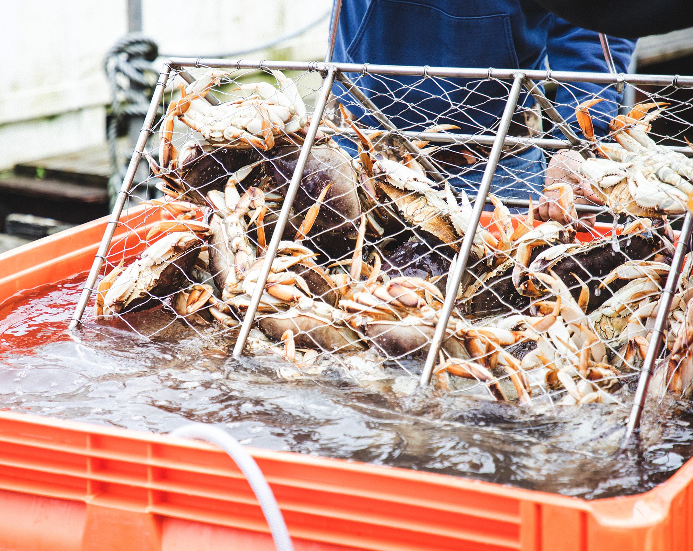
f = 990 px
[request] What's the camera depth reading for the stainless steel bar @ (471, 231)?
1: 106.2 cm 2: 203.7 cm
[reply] 1
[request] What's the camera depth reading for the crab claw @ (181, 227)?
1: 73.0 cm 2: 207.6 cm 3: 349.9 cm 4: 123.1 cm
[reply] 4
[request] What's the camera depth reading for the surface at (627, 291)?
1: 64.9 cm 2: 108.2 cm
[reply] 2
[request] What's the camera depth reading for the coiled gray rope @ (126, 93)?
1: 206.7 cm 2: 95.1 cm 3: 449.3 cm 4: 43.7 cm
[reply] 1
